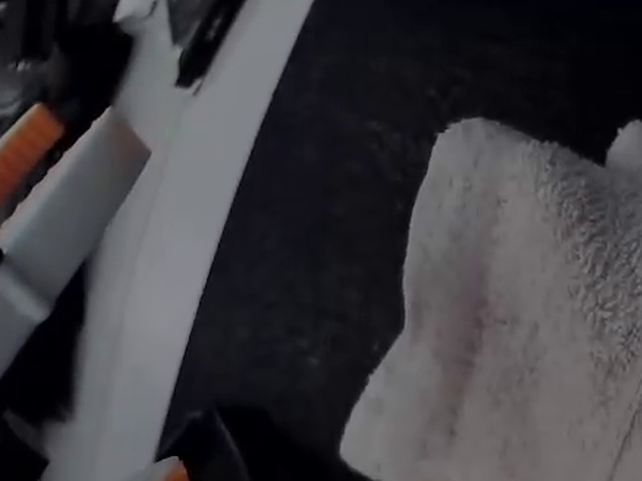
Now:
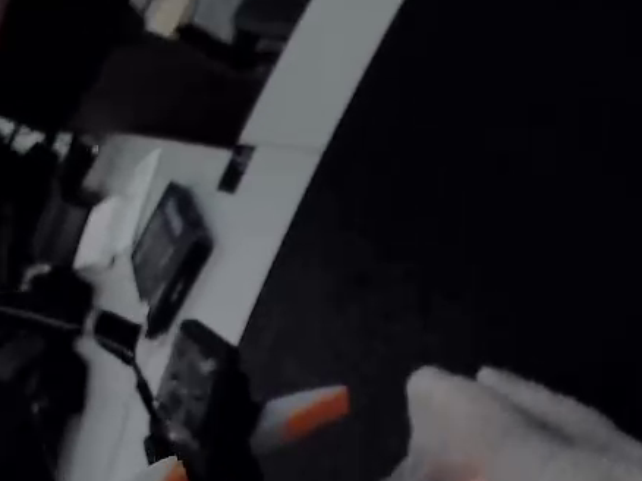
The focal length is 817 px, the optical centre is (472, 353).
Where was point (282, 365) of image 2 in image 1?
[333, 109]
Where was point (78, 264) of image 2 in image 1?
[119, 16]
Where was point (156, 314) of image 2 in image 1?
[189, 57]
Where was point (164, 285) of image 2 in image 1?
[199, 21]
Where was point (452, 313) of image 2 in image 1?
[588, 31]
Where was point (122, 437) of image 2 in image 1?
[152, 208]
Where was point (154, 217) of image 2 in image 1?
out of view
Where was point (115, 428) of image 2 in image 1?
[145, 197]
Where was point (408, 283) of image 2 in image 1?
out of view
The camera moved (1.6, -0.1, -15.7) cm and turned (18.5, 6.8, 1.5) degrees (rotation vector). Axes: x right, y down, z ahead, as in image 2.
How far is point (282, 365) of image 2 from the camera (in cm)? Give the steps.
Same point in image 1: (333, 109)
Lens distortion: too large to triangulate
Depth by eye: about 51.8 cm
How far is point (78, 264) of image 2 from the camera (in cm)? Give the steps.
Same point in image 1: (119, 16)
Lens distortion: too large to triangulate
Depth by eye: about 95.4 cm
